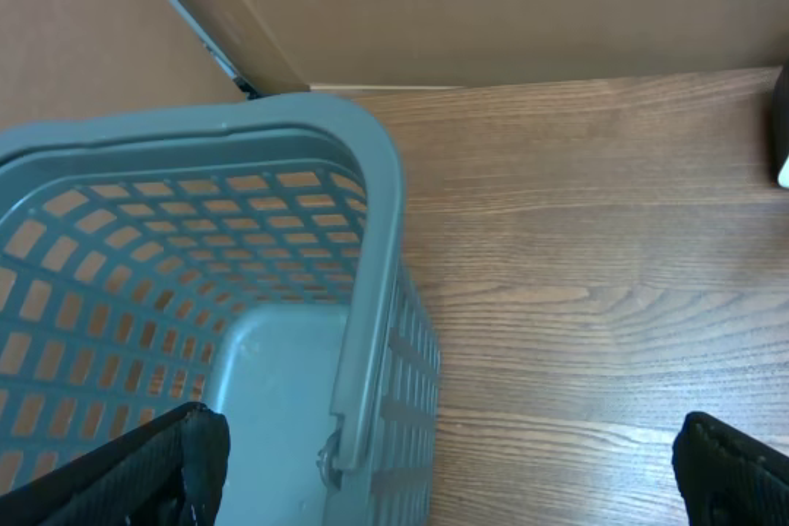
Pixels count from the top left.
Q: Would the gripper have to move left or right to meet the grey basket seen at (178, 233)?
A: Left, as far as I can tell.
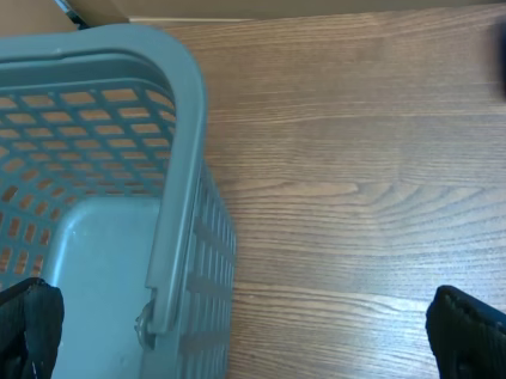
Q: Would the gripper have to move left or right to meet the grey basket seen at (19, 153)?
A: Left, as far as I can tell.
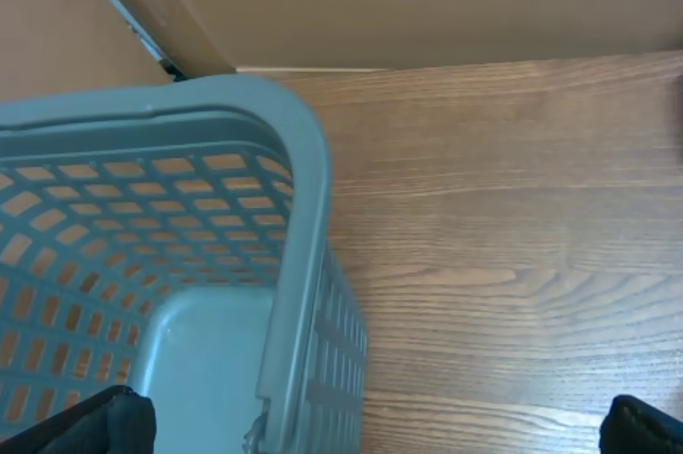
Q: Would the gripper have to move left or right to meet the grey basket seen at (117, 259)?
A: Left, as far as I can tell.
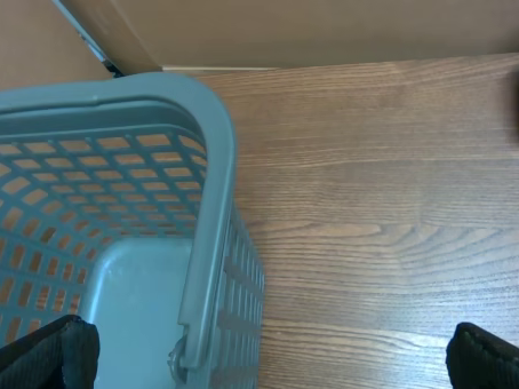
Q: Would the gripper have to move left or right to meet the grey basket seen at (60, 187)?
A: Left, as far as I can tell.
